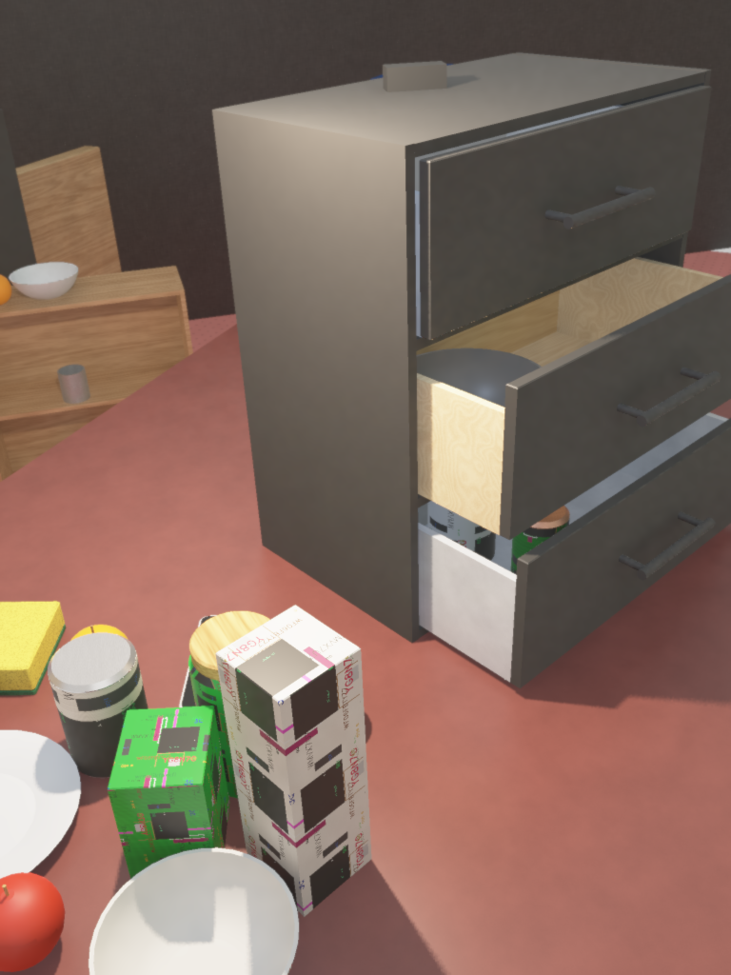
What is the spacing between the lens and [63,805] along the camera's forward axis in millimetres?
792

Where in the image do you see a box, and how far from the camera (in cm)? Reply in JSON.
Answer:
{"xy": [168, 785], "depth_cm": 67.8}

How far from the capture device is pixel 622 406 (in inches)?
33.98

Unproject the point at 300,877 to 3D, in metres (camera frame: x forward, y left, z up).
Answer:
(0.686, 0.047, -0.283)

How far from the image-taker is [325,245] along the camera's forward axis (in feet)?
2.71

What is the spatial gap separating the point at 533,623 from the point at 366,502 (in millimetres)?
200

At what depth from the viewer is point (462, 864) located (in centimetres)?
74.5

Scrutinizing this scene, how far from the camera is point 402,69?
91.3 cm

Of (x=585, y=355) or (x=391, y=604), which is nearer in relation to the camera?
(x=585, y=355)

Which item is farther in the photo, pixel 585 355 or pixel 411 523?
pixel 411 523

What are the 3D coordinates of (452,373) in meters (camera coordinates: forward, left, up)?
(1.022, -0.094, 0.123)

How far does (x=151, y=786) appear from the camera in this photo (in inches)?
26.69

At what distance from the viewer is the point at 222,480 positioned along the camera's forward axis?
1262 millimetres

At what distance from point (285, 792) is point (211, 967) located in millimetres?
149

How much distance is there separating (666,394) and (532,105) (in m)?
0.30

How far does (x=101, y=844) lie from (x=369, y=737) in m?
0.25

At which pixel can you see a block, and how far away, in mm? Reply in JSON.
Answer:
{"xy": [414, 76], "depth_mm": 918}

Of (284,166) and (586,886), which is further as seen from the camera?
(284,166)

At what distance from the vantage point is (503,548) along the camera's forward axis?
42.61 inches
